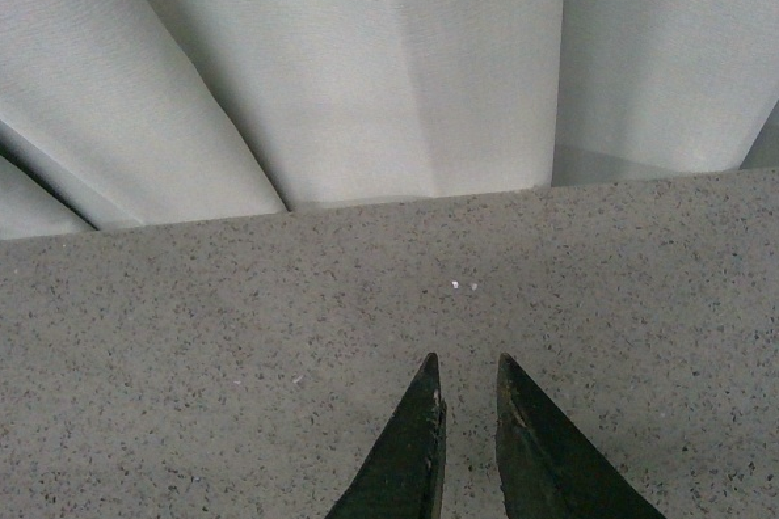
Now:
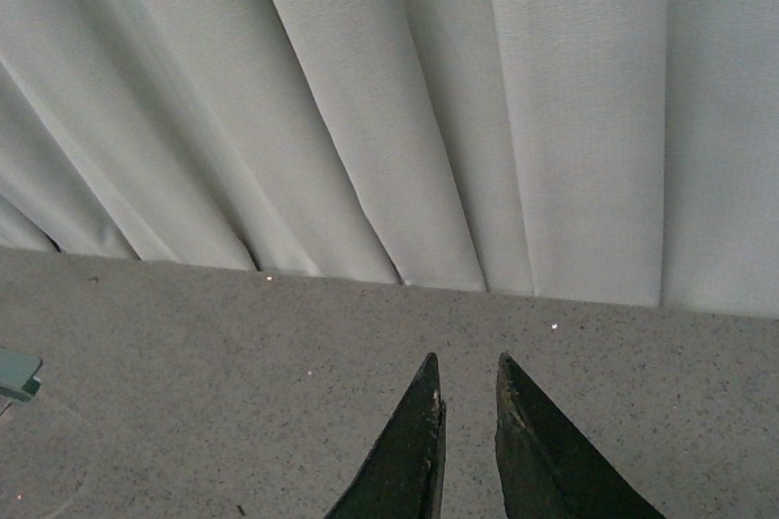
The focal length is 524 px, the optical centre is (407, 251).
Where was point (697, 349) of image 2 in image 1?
[313, 258]
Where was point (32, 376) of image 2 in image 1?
out of view
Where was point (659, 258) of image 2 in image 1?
[240, 156]
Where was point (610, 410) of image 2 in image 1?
[213, 362]
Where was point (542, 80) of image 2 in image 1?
out of view
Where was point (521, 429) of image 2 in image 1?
on the gripper
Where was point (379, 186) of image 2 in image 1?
out of view
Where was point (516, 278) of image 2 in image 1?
[106, 209]
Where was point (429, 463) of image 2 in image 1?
on the gripper
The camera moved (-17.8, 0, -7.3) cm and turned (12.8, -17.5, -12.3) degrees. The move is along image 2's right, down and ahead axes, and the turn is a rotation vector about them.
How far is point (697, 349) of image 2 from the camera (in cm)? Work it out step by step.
Match in image 1: (313, 258)
Lens distortion: small
With the camera's turn undone = (313, 258) rotated by (-12.8, 17.5, 12.3) degrees = (461, 374)
Parallax in x = 461 - 697 = -236 px
Pixels from centre = 461 - 407 = 54 px
Depth = (focal length · move right - pixels from centre · move ahead) / parallax = (524 · (-17.8) - 54 · (-7.3)) / (-236) = (-9327.2 - (-394.2)) / (-236) = -8933 / (-236) = 37.9 cm
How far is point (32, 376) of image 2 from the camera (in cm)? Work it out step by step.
Match in image 1: out of view, so can't triangulate
Depth ≈ 57.5 cm
